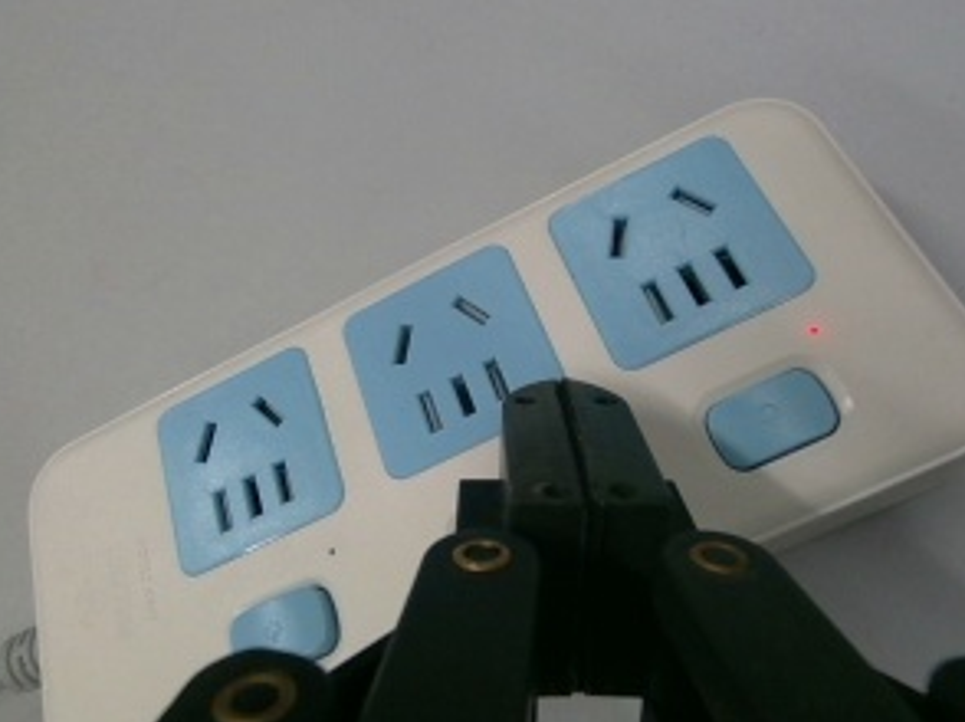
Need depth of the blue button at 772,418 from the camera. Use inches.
4.1 in
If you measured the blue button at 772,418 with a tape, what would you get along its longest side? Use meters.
0.018 m
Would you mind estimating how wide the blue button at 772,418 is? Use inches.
0.4 in
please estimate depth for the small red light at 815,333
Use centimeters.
10.6 cm
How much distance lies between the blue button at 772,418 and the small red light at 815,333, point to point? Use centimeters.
1.5 cm
